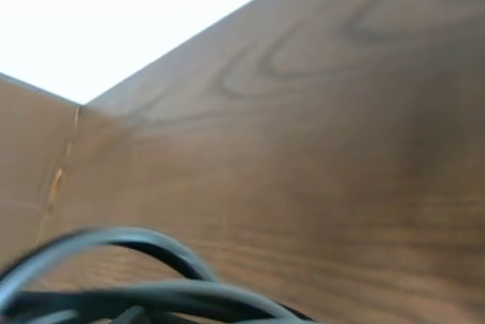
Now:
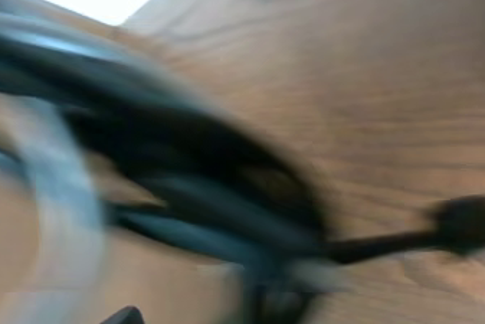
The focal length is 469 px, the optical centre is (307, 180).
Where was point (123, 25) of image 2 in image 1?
[91, 104]
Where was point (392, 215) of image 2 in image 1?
[347, 287]
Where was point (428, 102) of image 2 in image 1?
[375, 194]
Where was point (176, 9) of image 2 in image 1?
[146, 95]
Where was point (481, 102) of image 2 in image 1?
[416, 196]
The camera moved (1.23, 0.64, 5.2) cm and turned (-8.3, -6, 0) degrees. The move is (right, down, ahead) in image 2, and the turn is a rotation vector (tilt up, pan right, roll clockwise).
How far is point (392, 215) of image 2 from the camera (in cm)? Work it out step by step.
In image 1: (347, 287)
Lens distortion: small
Without the rotation = (347, 287) rotated by (8.3, 6, 0) degrees = (396, 218)
Disparity in x = 396 - 392 = 4 px, too small to triangulate
Depth by eye: about 26.3 cm
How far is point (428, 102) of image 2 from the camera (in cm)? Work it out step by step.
In image 1: (375, 194)
Lens distortion: small
Without the rotation = (375, 194) rotated by (8.3, 6, 0) degrees = (427, 125)
Disparity in y = 125 - 102 = 23 px
Pixels from centre = 125 - 180 = -55 px
Depth = (focal length * move down - pixels from centre * move ahead) / disparity = (469 * 0.64 - (-55) * 5.2) / 23 = (300.16 - (-286)) / 23 = 586.16 / 23 = 25.5 cm
